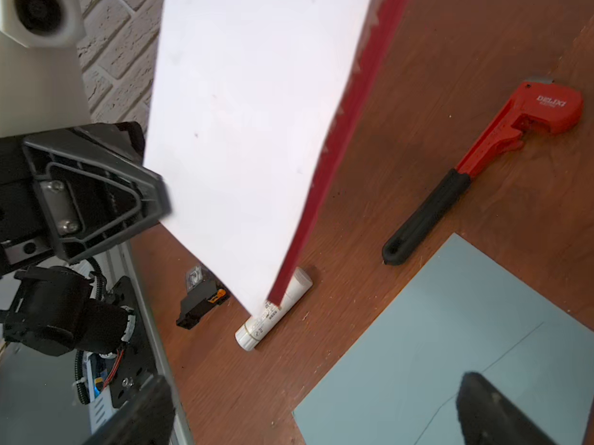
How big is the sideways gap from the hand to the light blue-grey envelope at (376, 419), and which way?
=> right by 0.054 m
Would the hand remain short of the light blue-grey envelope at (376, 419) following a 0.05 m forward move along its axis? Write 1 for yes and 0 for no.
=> 1
